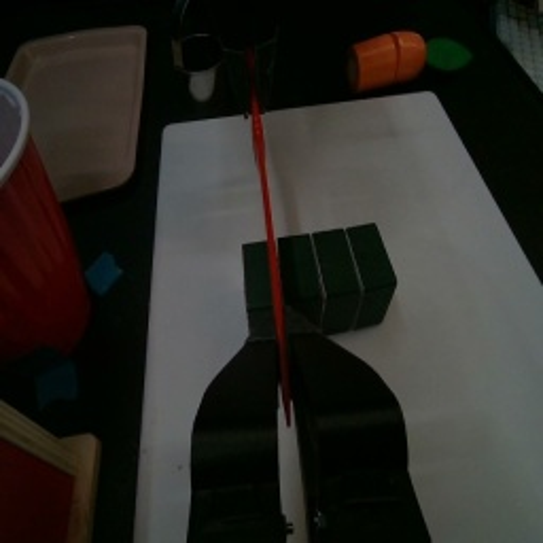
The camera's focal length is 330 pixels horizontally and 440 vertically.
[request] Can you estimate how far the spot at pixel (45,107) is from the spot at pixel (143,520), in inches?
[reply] Approx. 14.2 in.
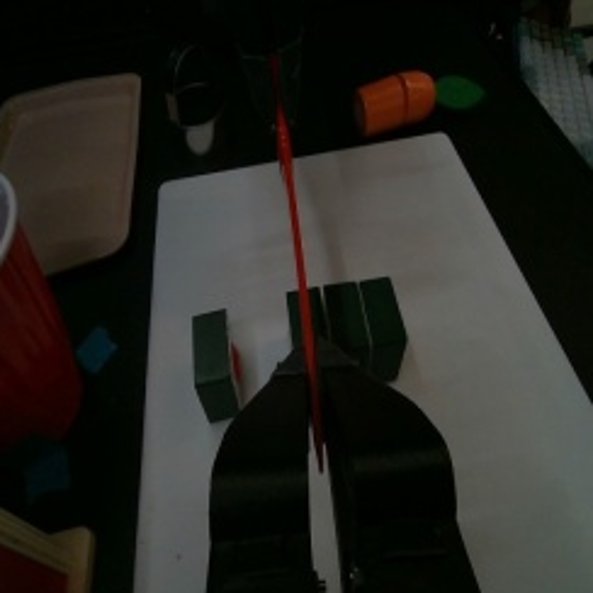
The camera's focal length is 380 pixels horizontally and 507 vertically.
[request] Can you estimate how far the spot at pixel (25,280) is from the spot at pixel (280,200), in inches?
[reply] Approx. 8.3 in.
